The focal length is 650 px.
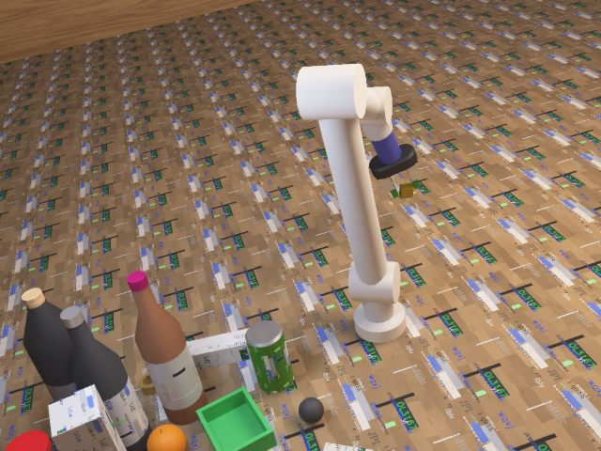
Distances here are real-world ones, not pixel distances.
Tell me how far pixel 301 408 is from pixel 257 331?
0.149 meters

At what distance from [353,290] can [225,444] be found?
0.344m

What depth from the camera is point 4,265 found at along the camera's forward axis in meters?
1.677

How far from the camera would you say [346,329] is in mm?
1258

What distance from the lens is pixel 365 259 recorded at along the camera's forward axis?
1.106 m

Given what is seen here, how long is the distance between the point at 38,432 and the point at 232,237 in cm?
70.2

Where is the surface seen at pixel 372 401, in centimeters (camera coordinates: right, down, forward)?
(12.2, 30.0, 109.8)

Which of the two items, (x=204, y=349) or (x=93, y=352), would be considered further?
(x=204, y=349)

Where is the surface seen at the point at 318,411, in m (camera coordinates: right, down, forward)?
(0.030, 0.305, 1.060)

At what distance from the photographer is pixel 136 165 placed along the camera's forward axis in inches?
80.63

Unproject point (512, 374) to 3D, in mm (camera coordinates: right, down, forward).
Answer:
(360, 253, 1096)

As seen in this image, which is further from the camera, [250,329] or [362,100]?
[250,329]

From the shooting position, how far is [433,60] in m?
2.372

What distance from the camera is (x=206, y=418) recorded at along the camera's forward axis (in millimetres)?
1110

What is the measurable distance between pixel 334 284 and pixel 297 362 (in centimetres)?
23.1

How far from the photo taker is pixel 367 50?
258.9 centimetres

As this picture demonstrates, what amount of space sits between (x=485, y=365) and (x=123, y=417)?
2.019 feet

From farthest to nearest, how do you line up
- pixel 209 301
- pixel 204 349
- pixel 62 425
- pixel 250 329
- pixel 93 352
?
pixel 209 301 → pixel 204 349 → pixel 250 329 → pixel 93 352 → pixel 62 425

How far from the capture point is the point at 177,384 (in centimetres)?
107.4

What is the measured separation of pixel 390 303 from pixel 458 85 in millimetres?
1181

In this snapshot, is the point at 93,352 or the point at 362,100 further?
the point at 93,352

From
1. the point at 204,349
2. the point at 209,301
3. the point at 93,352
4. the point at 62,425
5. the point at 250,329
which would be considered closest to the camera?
the point at 62,425

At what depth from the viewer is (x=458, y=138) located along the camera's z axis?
1.834m
